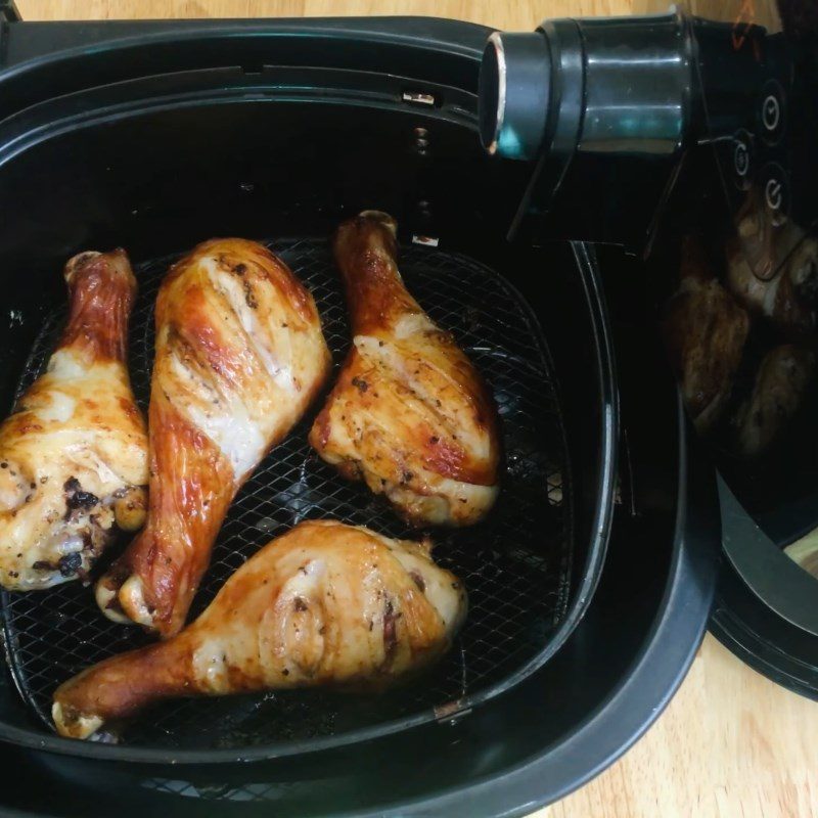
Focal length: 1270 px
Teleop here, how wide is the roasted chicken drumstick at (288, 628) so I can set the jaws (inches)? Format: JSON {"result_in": 1.8}
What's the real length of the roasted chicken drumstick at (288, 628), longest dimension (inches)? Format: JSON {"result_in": 5.1}
